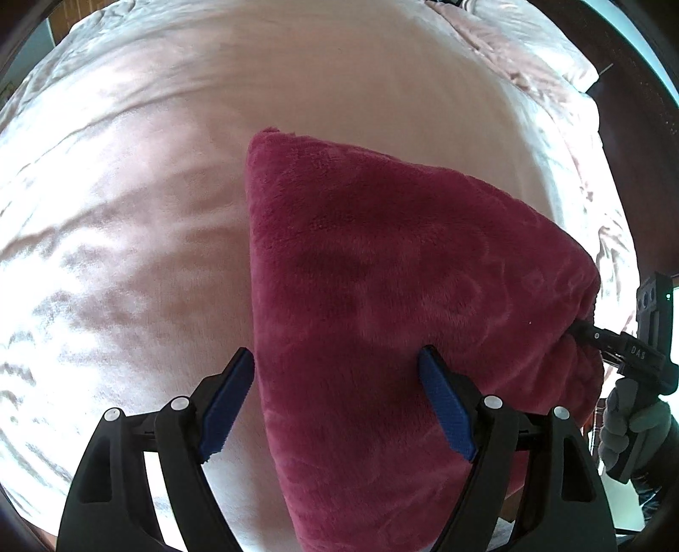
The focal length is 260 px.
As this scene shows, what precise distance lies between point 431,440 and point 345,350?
0.252 feet

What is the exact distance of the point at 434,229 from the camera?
0.431 feet

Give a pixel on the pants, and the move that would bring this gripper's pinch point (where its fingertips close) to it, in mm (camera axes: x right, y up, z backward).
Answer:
(382, 297), offset (21, 28, 11)

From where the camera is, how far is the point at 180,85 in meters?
0.12

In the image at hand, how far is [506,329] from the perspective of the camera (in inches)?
5.46

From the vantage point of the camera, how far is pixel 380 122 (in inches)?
6.59

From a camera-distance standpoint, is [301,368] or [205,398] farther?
[301,368]

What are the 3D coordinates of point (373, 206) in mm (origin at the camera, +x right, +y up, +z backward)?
(18, 36, -122)

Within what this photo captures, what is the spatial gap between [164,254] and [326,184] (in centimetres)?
9.6

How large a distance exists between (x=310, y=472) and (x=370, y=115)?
8.88 inches

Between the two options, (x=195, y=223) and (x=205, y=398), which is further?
(x=195, y=223)

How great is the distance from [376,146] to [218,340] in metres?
0.16

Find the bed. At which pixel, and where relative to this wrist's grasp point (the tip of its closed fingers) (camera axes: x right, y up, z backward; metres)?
(127, 221), offset (-0.126, 0.071, 0.012)

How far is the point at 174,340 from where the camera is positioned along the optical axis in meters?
0.12

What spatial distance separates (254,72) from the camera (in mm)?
144

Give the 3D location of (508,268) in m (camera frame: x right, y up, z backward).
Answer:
(0.110, 0.008, -0.144)

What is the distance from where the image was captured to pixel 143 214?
0.12m

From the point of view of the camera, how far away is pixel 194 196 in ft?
0.43
